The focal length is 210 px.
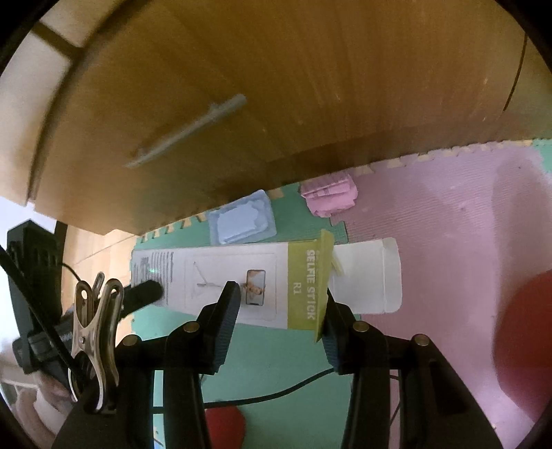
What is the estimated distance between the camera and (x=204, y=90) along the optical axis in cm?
13.5

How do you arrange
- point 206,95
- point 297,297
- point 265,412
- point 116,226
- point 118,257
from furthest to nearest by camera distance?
point 118,257 → point 116,226 → point 265,412 → point 206,95 → point 297,297

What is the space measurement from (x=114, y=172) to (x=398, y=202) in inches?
15.84

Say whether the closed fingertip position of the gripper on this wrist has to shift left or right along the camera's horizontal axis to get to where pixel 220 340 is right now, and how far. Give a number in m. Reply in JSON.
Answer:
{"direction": "left", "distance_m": 0.023}

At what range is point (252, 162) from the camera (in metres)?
0.239

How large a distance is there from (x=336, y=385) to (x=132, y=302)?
290 millimetres

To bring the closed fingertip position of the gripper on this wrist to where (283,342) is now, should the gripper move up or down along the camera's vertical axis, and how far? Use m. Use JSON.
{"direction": "down", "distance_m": 0.134}

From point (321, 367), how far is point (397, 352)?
0.835 feet

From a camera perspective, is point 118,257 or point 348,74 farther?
point 118,257

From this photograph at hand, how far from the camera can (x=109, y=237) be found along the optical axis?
61.6 cm

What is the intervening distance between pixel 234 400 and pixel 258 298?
1.029 ft

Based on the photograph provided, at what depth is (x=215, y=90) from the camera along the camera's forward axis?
13.6 centimetres

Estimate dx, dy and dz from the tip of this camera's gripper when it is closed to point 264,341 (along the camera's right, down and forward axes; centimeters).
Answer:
(-1.9, 14.0, 17.8)

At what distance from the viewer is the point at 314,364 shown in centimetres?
26.8

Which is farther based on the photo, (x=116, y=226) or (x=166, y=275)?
(x=116, y=226)

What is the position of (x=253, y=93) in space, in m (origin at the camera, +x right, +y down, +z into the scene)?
(-0.018, -0.111, 0.146)

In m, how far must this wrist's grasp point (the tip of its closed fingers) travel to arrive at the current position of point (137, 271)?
0.135

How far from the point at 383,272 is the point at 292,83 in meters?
0.155

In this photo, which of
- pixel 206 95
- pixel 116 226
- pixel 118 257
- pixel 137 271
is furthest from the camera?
pixel 118 257

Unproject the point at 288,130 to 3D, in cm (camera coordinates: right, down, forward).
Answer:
(1.2, -9.9, 19.3)

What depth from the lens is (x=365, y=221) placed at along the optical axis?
0.297 meters

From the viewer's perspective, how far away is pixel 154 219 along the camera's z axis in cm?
40.5

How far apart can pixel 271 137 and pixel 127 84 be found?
0.148 meters

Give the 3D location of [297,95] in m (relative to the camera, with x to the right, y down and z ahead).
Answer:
(0.018, -0.114, 0.151)

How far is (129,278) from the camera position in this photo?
497mm

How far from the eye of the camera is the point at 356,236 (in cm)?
29.8

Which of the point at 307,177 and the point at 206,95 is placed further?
the point at 307,177
